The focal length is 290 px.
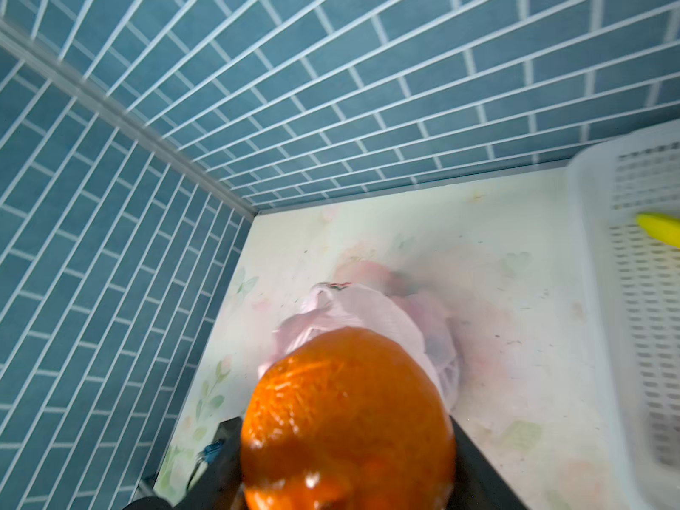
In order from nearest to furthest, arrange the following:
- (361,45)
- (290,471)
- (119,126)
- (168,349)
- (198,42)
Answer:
(290,471), (361,45), (198,42), (119,126), (168,349)

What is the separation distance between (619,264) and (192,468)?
84.6 cm

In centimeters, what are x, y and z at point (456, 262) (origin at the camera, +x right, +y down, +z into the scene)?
(19.6, 1.2, 48.0)

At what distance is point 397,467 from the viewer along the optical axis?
0.07 metres

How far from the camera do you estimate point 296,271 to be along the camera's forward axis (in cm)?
69.9

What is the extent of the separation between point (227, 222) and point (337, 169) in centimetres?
42.7

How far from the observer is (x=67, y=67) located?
590 millimetres

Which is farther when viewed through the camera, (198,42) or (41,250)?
(41,250)

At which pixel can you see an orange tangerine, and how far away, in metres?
(348, 419), 0.071 metres

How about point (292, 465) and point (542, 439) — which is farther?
point (542, 439)

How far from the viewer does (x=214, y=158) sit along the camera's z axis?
2.454 ft

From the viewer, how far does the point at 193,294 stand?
31.90 inches

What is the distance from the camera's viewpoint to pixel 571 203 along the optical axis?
32.4 cm

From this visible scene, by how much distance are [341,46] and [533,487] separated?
0.57 meters

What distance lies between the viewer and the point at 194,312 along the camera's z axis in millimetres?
812

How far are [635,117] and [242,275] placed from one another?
0.83 meters

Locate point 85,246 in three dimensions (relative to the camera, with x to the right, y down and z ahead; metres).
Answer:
(-0.549, -0.017, 0.627)

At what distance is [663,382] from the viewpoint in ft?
0.97
